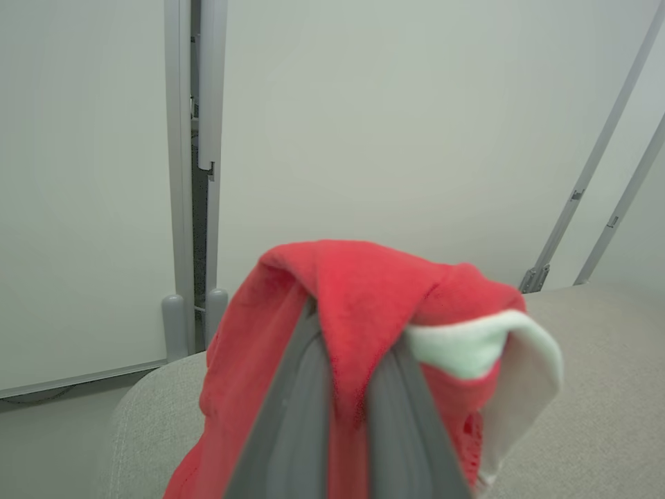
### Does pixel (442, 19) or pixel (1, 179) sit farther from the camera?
Pixel (442, 19).

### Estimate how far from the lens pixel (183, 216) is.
58.9 centimeters.

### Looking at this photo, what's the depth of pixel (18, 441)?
60.4 centimeters.

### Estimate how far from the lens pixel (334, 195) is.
67.9 centimeters.

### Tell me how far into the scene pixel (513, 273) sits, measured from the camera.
108.1 centimeters.

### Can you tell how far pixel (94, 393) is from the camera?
71.5 centimeters.

